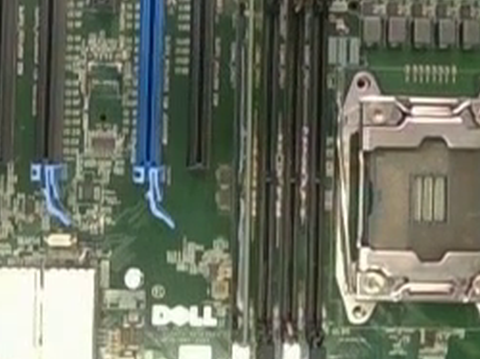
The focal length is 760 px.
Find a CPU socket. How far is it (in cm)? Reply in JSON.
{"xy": [431, 192], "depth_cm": 31.7}
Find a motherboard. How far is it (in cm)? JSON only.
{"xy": [235, 112], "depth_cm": 31.8}
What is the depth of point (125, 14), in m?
0.319
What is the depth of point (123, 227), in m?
0.316
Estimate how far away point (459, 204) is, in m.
0.317
